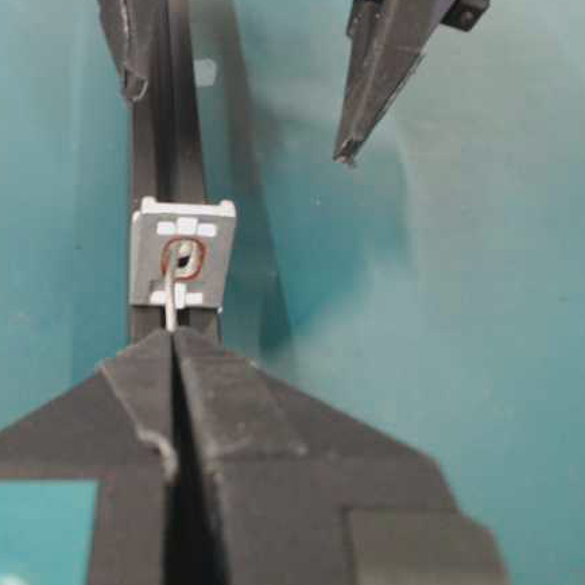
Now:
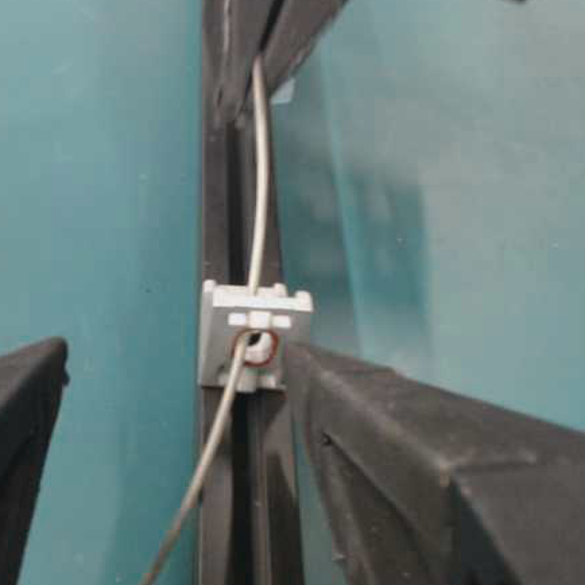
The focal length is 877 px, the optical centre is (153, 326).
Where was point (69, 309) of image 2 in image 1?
[2, 263]
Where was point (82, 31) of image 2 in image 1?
[11, 19]
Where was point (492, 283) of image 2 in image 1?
[408, 239]
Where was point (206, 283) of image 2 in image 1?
[136, 211]
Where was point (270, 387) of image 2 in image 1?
[197, 304]
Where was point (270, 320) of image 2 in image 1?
[196, 227]
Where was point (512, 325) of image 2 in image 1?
[428, 275]
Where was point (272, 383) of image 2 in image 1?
[199, 300]
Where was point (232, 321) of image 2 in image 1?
[161, 231]
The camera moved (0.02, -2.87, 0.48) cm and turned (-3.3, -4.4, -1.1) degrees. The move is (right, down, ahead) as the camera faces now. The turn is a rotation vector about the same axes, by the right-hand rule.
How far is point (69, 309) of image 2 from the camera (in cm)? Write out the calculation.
Same point in image 1: (2, 263)
Lens distortion: small
Corrected for the turn = (2, 263) rotated by (3.3, 4.4, 1.1) degrees = (72, 211)
Parallax in y = 211 - 309 = -98 px
Pixels from centre = 211 - 326 = -115 px
Depth = (focal length * move down - pixels from centre * move ahead) / parallax = (877 * (-2.87) - (-115) * 0.48) / (-98) = (-2516.99 - (-55.2)) / (-98) = -2461.79 / (-98) = 25.1 cm
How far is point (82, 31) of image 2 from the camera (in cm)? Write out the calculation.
Same point in image 1: (11, 19)
Lens distortion: small
Corrected for the turn = (11, 19) rotated by (3.3, 4.4, 1.1) degrees = (83, -38)
Parallax in y = -38 - 31 = -69 px
Pixels from centre = -38 - 326 = -364 px
Depth = (focal length * move down - pixels from centre * move ahead) / parallax = (877 * (-2.87) - (-364) * 0.48) / (-69) = (-2516.99 - (-174.72)) / (-69) = -2342.27 / (-69) = 33.9 cm
